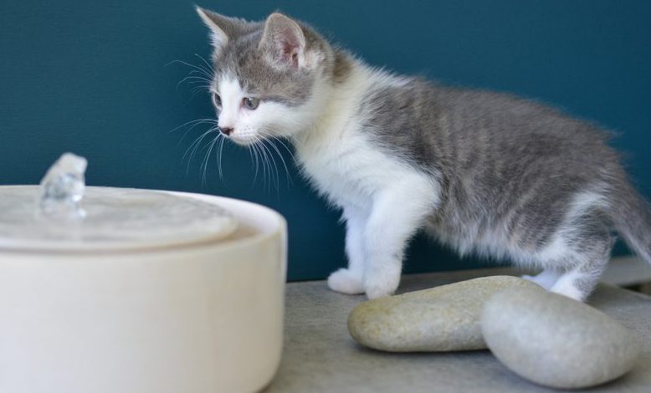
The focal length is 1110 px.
Actual length of the stone @ x=428, y=316, please. (Unit: inches)
approx. 4.5 in

Find the distance between the stone @ x=428, y=316 and the camera. (Unit: inches)
approx. 26.0 in

